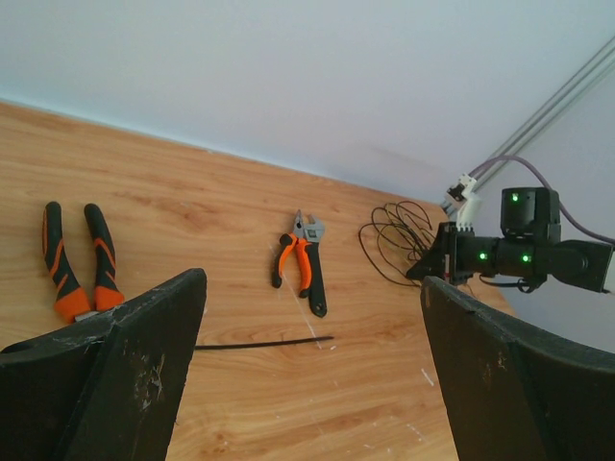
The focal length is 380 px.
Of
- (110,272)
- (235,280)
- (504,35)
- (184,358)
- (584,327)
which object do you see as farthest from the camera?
(584,327)

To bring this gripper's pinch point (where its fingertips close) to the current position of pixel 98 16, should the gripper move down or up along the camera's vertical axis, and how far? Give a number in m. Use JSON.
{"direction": "up", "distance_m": 0.276}

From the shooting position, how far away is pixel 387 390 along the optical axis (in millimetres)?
471

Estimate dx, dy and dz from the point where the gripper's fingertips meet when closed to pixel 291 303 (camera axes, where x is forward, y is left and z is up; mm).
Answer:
(334, 27, -71)

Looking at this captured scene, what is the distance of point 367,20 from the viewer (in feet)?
1.814

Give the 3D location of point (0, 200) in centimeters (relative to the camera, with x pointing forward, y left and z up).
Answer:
(37.1, 31.3, 3.4)

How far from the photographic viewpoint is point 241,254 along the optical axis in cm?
49.5

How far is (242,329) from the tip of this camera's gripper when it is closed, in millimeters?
295

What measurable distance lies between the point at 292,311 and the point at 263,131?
328 mm

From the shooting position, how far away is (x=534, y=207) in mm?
504

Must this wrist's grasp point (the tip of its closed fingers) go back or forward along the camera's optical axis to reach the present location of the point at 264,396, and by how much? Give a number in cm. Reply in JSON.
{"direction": "forward", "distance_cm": 23.2}

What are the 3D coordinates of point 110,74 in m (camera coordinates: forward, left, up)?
(0.493, 0.269, 0.212)

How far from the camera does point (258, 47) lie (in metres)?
0.531

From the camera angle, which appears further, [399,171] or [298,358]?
[399,171]

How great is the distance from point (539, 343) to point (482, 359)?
17 mm

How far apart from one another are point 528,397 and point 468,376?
3.0cm

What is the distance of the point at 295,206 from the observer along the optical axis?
24.84 inches

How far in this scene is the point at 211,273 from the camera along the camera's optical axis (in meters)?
0.450

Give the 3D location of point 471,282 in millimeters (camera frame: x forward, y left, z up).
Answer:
(780, -329, -102)

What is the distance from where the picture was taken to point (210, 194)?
1.773 ft

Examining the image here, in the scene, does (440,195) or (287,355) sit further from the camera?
(440,195)

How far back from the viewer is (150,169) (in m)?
0.510

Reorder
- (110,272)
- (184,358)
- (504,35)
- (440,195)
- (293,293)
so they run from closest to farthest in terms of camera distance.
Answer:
(184,358) → (110,272) → (293,293) → (504,35) → (440,195)

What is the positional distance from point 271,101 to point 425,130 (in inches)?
13.63

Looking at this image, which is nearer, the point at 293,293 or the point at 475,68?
the point at 293,293

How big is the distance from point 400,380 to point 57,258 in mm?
417

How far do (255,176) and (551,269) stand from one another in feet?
1.479
